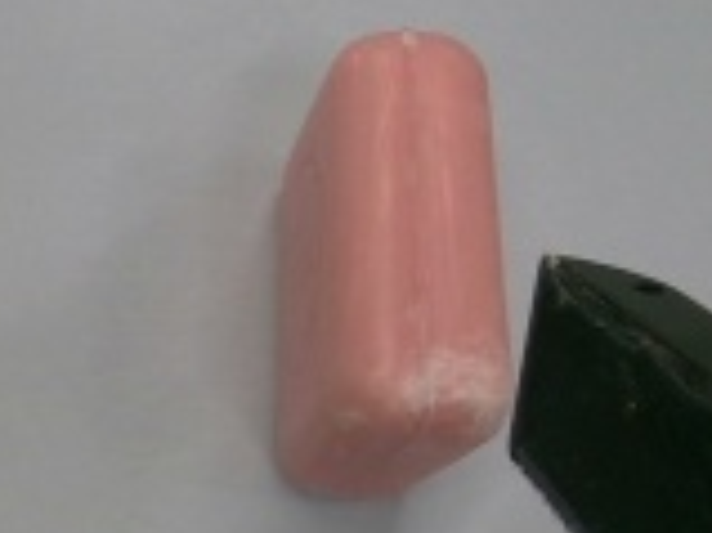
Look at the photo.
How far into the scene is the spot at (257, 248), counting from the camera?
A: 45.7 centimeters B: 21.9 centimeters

B

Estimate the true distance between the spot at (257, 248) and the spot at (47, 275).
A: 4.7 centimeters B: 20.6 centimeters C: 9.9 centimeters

A

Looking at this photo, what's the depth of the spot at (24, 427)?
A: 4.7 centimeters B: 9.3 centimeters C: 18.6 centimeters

C

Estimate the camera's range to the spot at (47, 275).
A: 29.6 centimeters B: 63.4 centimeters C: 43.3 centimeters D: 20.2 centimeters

D

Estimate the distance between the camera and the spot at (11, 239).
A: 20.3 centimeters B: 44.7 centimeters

A

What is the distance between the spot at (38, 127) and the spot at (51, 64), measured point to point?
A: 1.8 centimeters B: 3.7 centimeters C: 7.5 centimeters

A

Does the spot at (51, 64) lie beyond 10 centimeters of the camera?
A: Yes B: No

A

